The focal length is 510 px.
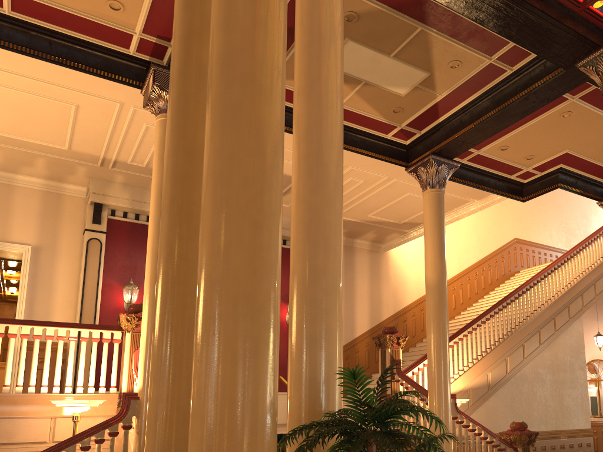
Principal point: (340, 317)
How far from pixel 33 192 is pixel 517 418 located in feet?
35.0

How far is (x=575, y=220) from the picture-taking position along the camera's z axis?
19.3m

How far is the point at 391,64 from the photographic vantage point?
653 cm

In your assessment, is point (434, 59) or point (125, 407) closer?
point (125, 407)

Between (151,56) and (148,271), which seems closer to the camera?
(148,271)

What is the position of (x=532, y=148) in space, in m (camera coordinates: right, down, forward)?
(3.20, -2.87, 8.72)

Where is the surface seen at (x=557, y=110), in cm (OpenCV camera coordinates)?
(317, -307, 761)

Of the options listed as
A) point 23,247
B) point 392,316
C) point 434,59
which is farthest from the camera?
point 392,316

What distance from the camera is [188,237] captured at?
278 cm

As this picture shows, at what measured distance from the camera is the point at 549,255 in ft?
59.6

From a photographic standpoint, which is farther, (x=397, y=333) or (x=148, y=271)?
(x=397, y=333)

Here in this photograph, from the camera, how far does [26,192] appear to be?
387 inches

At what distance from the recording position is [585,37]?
5.77m

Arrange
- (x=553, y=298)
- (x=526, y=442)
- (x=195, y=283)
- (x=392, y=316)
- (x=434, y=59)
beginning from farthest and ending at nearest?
(x=392, y=316) > (x=553, y=298) > (x=526, y=442) > (x=434, y=59) > (x=195, y=283)

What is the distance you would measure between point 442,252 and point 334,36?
5052mm

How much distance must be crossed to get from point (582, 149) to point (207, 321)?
28.5 ft

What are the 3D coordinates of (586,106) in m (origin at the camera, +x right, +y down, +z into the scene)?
(3.51, -3.07, 7.44)

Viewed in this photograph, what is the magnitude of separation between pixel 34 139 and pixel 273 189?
8.31 metres

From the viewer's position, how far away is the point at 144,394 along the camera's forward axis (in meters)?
5.58

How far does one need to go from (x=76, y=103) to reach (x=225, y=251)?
707 cm

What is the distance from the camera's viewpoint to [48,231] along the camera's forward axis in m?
9.92

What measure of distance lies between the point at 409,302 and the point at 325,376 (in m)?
11.6

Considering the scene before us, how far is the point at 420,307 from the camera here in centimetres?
1463
